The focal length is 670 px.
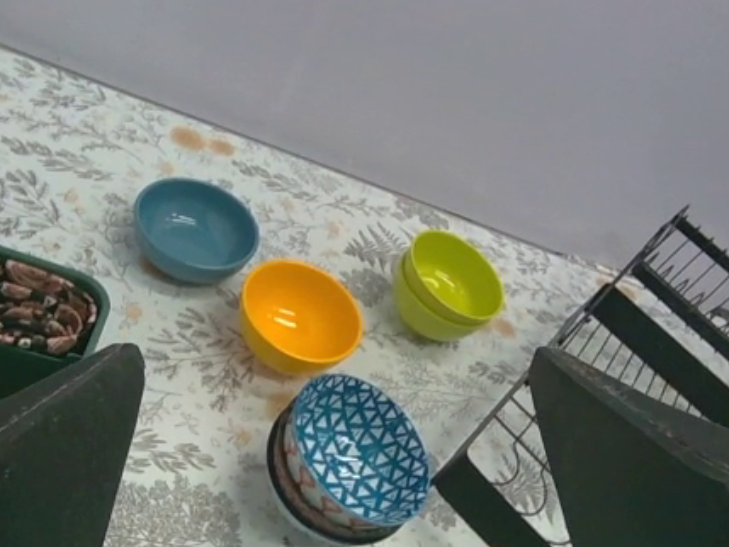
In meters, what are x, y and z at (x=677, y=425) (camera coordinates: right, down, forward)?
(0.045, 0.022, 0.097)

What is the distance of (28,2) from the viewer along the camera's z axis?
2.328 ft

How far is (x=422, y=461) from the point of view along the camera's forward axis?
495mm

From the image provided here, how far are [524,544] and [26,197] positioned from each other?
51.4cm

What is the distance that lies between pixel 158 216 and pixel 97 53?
271mm

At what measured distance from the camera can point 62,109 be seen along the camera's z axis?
0.69 m

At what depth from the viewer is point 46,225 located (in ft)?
1.90

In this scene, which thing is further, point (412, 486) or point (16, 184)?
point (16, 184)

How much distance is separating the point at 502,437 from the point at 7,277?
46.5 centimetres

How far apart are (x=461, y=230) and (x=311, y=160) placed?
21.7 centimetres

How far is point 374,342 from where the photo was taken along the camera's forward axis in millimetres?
668

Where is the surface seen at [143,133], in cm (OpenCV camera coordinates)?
(-24.2, -15.3, 72.2)

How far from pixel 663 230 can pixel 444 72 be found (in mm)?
341

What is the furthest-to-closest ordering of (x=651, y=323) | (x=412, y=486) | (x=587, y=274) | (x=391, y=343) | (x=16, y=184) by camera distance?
1. (x=587, y=274)
2. (x=651, y=323)
3. (x=391, y=343)
4. (x=16, y=184)
5. (x=412, y=486)

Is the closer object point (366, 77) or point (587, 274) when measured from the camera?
point (366, 77)

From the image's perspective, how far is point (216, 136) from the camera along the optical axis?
777mm

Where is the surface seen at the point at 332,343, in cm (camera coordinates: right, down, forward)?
(-2.9, 6.2, 58.8)

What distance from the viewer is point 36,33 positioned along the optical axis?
0.73 m

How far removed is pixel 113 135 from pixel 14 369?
1.133 feet

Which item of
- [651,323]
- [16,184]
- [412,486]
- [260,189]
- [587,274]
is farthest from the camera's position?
[587,274]

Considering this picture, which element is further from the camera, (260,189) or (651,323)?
(651,323)

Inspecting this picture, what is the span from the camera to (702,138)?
0.87 m

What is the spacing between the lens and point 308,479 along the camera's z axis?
0.42 meters
